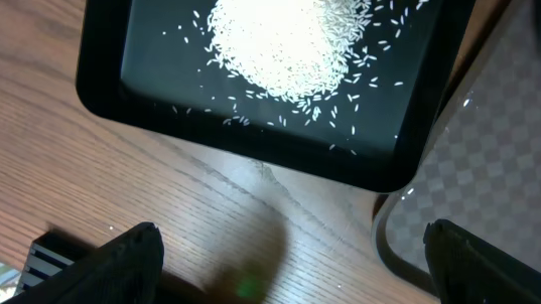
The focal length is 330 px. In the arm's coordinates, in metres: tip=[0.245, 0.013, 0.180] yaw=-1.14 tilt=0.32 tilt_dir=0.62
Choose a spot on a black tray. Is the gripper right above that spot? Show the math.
Black tray: at (148, 82)
Going straight down, the gripper lands at: (303, 130)
Offset right in the picture ≈ -0.137 m
Offset up in the picture ≈ 0.040 m
Picture right, in the arm's axes = (cos(yaw), sin(yaw)) = (cos(-1.14), sin(-1.14)) = (0.418, -0.909)
Picture up, in the arm's axes = (-sin(yaw), cos(yaw)) = (0.909, 0.418)
Move = offset right × picture right + offset up × picture up = -0.137 × (0.418, -0.909) + 0.040 × (0.909, 0.418) = (-0.021, 0.141) m
New position = tip + move = (0.245, 0.013) + (-0.021, 0.141) = (0.224, 0.154) m
Distance to move = √((-0.021)² + 0.141²) = 0.143 m
Lined up (within 0.02 m)? 0.143 ≥ 0.02, so no
